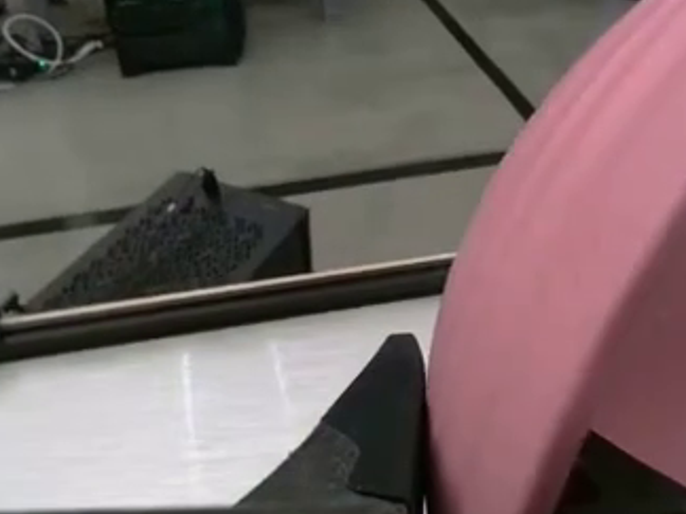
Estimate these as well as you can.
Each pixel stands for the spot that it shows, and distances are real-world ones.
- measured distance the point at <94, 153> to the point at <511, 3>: 1.88 m
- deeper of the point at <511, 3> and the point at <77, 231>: the point at <511, 3>
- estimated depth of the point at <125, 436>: 0.43 m
